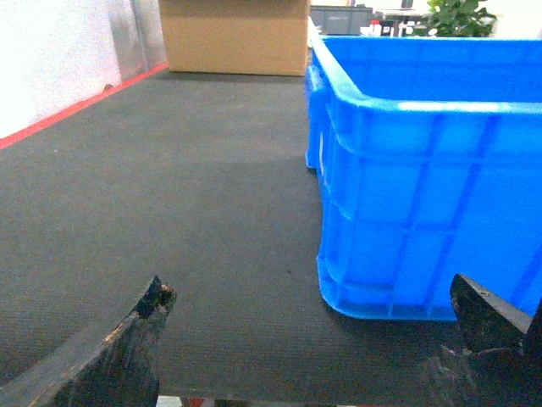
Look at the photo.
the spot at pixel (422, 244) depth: 0.22 metres
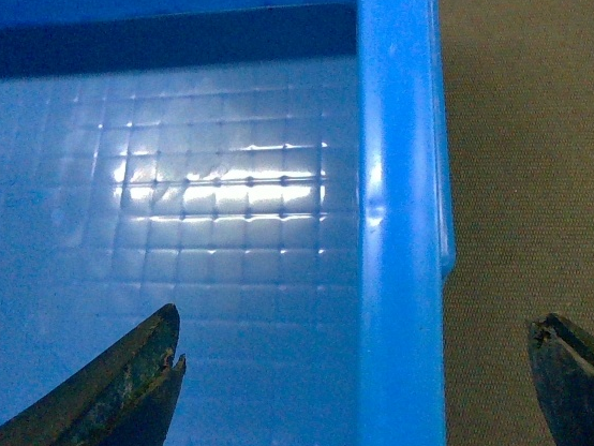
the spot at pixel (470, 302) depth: 0.22 metres
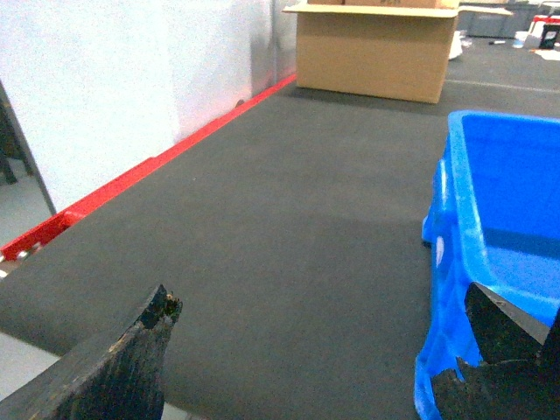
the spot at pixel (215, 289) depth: 0.42 metres
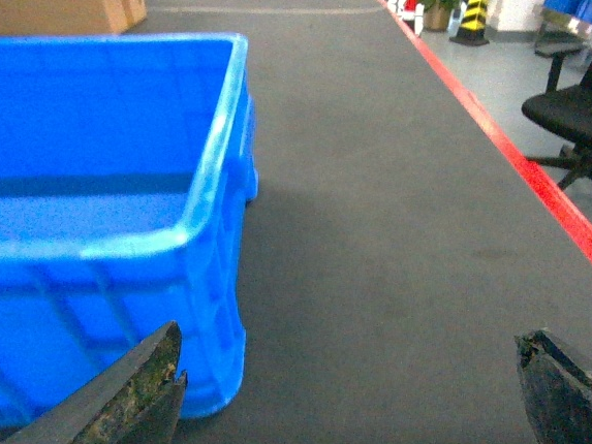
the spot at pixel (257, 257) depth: 0.41 metres
